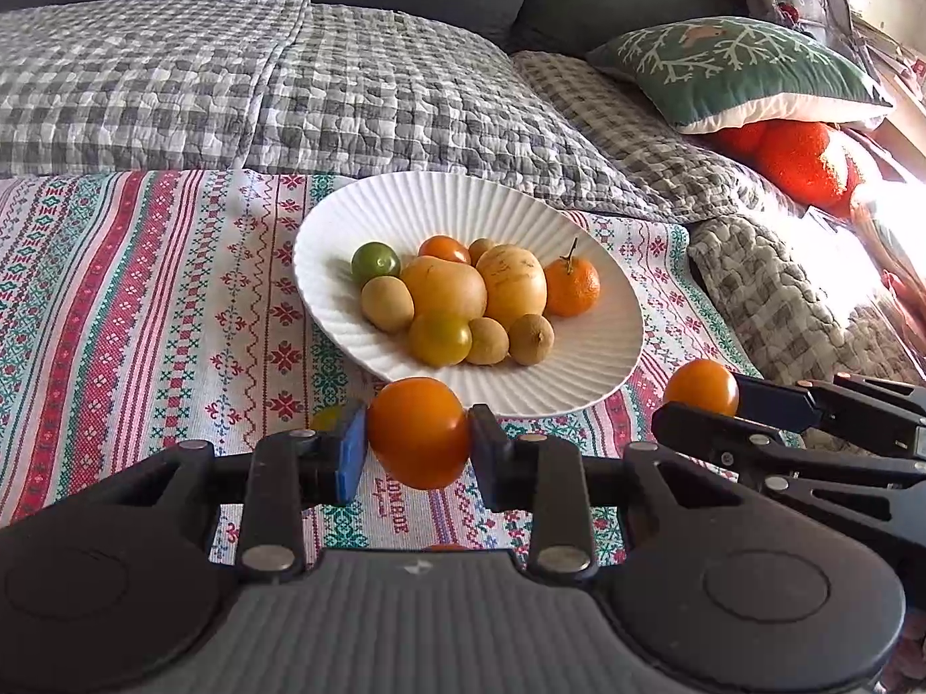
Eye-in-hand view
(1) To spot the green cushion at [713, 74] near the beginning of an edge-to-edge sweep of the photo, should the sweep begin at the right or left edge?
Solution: right
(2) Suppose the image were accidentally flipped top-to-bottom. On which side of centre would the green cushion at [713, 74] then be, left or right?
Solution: right
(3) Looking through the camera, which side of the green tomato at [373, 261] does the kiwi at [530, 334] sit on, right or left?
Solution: right
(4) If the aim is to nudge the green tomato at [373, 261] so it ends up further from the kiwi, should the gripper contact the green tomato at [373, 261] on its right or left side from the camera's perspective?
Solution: right
